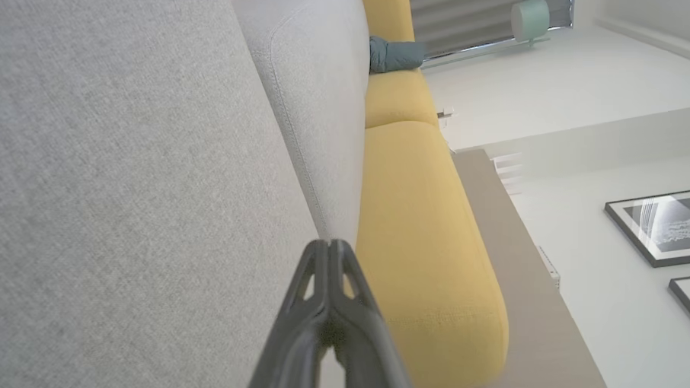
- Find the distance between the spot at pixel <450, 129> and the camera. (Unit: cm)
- 228.3 cm
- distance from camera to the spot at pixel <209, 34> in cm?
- 29.8 cm
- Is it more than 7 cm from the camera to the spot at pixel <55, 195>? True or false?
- true
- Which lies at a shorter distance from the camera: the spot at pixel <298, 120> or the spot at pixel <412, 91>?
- the spot at pixel <298, 120>
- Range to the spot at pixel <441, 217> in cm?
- 105.2 cm
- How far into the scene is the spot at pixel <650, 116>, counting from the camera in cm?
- 189.9 cm
